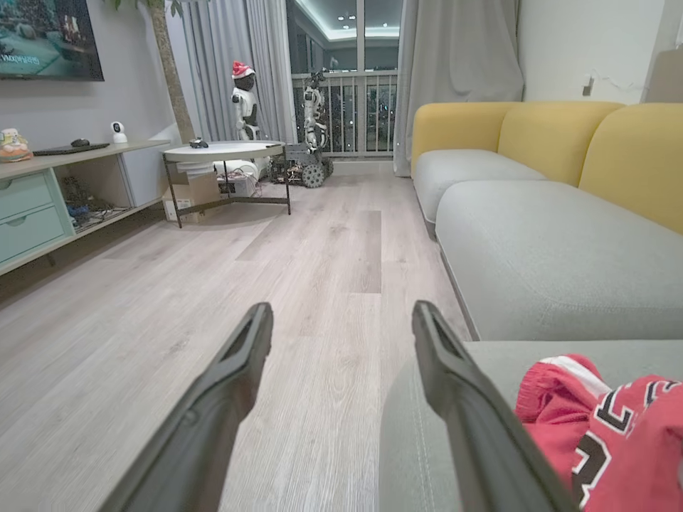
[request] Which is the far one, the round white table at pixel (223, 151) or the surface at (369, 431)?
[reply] My answer is the round white table at pixel (223, 151).
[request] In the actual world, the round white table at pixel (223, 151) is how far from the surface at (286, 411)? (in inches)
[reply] 67 in
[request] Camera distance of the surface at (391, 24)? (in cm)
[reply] I'd estimate 349 cm.
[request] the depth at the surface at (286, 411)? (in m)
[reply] Around 0.88 m.
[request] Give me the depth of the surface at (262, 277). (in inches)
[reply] It's about 62 in away.
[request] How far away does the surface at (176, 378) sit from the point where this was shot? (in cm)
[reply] The depth is 100 cm.
